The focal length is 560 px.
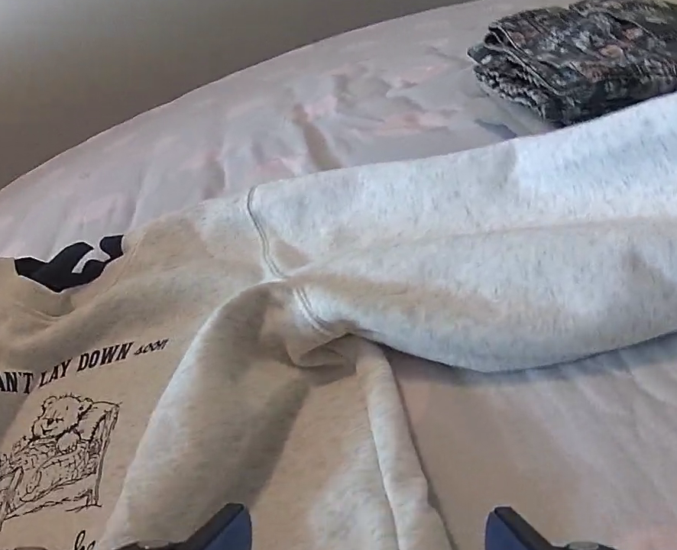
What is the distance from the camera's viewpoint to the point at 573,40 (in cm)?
41.0

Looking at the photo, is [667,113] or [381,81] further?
[381,81]

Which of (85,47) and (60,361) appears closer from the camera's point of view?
(60,361)

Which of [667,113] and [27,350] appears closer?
[667,113]

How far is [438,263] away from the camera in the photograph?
1.011 feet

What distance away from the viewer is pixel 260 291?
313mm

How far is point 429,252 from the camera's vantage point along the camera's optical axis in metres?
0.316

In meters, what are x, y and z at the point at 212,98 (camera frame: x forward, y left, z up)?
(1.008, 0.233, 0.333)

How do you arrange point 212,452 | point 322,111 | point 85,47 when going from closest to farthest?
point 212,452 < point 322,111 < point 85,47

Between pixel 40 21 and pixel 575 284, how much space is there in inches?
77.39

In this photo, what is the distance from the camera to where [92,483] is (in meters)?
0.295

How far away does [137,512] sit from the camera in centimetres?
22.2

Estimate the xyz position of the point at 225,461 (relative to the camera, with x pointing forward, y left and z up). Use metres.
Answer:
(0.252, 0.053, -0.085)

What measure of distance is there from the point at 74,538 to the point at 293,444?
13.8 cm

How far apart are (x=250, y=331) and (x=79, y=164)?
810mm

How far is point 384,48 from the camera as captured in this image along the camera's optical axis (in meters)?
0.920

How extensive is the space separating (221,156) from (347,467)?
0.510 m

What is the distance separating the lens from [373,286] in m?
0.305

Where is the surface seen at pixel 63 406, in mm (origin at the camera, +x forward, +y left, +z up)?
(368, 199, -86)

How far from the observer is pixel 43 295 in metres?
0.430

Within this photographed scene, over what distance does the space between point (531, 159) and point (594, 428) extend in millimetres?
181

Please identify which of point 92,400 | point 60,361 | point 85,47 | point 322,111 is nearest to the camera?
point 92,400

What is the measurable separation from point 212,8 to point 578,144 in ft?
5.657
